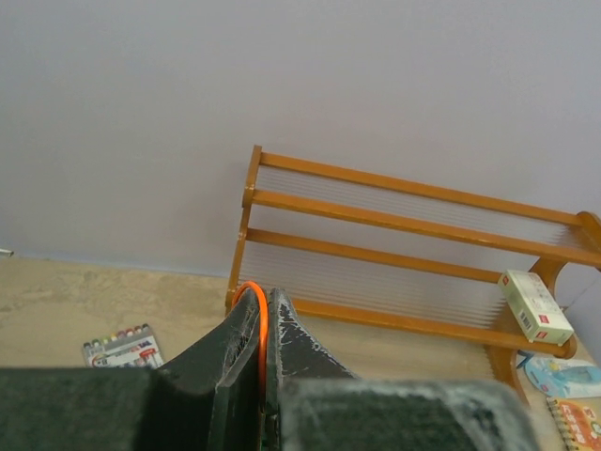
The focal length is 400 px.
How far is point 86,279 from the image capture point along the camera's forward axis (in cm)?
67.6

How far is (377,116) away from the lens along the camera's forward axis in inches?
21.89

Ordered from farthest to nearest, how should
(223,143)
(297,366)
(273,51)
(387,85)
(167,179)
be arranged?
(167,179) > (223,143) > (387,85) > (273,51) > (297,366)

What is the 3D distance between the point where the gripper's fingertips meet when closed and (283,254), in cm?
51.8

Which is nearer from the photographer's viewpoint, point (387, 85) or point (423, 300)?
point (387, 85)

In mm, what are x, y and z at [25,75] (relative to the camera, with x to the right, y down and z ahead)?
(-349, -190, 499)

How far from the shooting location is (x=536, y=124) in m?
0.578

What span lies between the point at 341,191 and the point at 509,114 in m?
0.260

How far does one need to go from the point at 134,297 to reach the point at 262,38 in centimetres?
45.6

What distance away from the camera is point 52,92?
20.28 inches

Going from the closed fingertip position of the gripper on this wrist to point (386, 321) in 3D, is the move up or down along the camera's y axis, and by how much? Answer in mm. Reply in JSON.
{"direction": "down", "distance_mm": 103}

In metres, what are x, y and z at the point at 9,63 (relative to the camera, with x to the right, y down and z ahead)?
(-0.362, -0.201, 0.489)

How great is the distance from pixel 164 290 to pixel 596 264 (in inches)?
25.18

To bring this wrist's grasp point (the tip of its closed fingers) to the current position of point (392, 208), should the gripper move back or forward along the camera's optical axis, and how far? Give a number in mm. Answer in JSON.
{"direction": "forward", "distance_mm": 392}

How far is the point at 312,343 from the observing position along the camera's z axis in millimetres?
91

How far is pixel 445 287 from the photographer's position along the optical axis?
70.6 cm

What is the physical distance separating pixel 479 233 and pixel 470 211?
7.4 centimetres

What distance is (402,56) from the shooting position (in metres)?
0.506

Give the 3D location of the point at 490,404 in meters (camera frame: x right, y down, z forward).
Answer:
(0.015, 0.014, 0.032)

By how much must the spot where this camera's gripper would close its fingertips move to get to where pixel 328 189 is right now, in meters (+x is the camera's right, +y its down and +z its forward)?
(0.048, -0.074, 0.391)

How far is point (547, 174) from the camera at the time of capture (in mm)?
638

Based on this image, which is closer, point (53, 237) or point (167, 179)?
point (167, 179)

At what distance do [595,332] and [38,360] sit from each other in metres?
1.023

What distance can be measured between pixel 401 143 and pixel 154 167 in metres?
0.363

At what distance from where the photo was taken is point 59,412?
0.030 metres

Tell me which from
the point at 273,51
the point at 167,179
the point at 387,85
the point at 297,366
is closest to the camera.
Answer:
the point at 297,366

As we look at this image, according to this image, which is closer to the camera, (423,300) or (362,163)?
(362,163)
